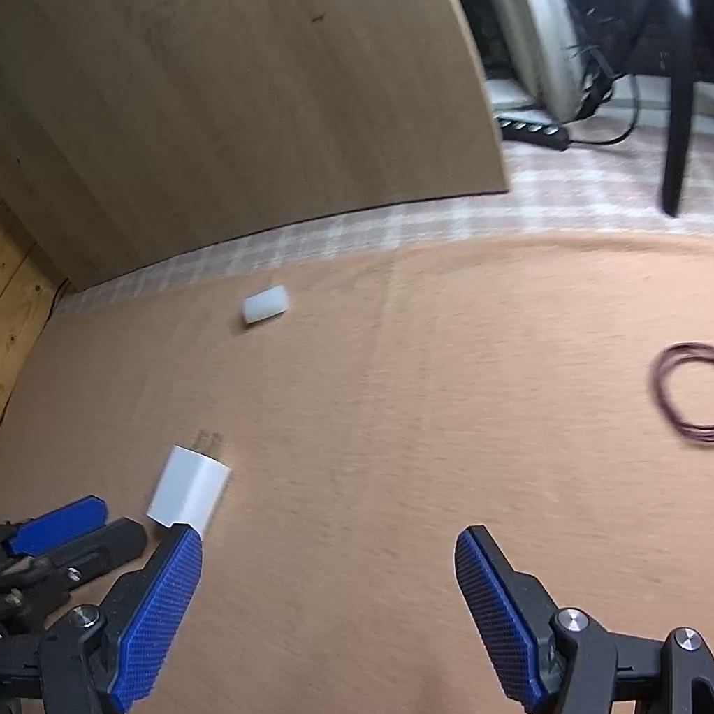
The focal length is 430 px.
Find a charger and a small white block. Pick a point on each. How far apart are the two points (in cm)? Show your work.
Charger: pixel (188, 491), depth ≈ 21.3 cm
Small white block: pixel (265, 305), depth ≈ 26.8 cm
Gap across the image ≈ 11.4 cm
Depth gap = 26.8 - 21.3 = 5.5 cm
Total distance = sqrt(gap across the image^2 + depth gap^2) = sqrt(11.4^2 + 5.5^2) = 12.7 cm
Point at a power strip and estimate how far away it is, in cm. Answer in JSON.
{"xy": [534, 131], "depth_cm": 23.6}
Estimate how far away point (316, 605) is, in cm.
17.5
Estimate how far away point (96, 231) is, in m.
0.38
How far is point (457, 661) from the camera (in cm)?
14.0
